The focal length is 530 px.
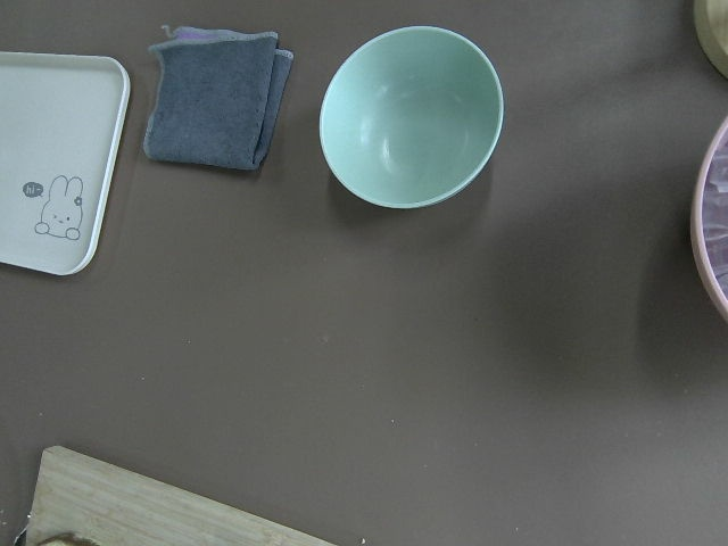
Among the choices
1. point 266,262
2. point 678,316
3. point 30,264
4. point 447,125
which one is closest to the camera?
point 678,316

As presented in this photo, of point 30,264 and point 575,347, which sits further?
point 30,264

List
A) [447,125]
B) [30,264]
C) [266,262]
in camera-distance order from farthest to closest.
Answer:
[30,264], [266,262], [447,125]

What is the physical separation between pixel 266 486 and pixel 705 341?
350 mm

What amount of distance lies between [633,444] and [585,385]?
0.05 m

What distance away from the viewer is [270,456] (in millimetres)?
441

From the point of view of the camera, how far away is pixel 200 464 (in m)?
0.46

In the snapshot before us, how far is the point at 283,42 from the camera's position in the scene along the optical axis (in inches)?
18.88

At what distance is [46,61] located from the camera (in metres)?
0.56

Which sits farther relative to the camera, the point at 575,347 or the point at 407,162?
the point at 407,162

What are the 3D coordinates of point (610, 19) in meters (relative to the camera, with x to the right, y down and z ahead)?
(0.186, -0.191, 0.398)

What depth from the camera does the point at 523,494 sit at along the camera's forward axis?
381 millimetres

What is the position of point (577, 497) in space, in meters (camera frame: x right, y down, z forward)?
(0.150, 0.160, 0.371)

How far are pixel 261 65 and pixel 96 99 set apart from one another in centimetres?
19.1

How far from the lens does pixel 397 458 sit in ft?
1.34

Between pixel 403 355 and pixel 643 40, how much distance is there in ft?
0.98

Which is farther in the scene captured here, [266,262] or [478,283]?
[266,262]

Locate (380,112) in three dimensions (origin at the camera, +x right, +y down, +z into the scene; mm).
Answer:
(12, -132, 435)

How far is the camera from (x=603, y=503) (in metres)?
0.37

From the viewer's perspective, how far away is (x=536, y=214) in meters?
0.40

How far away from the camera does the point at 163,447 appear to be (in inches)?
18.56

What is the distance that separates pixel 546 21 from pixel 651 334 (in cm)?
25.2

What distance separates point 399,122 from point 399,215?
0.253 ft
